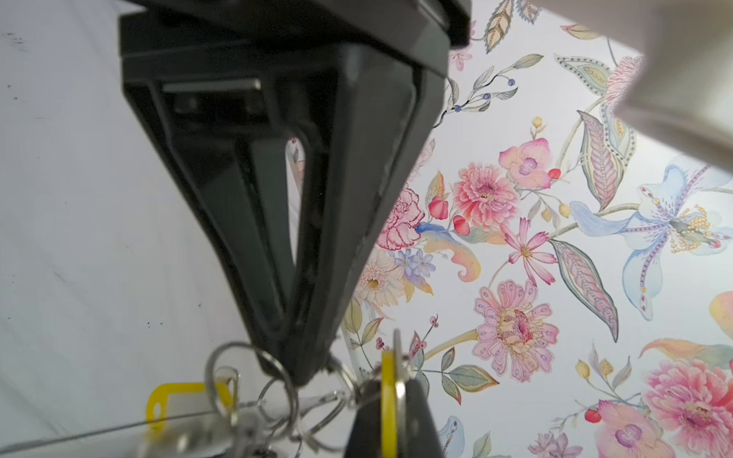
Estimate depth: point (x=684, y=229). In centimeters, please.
About 51.2 cm.
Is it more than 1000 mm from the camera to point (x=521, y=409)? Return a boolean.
False
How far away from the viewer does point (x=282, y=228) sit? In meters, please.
Depth: 0.110 m.
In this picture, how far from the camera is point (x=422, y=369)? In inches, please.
Somewhere near 27.8 in.
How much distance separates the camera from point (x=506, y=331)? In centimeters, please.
About 63.6 cm from the camera.
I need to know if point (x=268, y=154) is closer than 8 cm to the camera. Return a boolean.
False
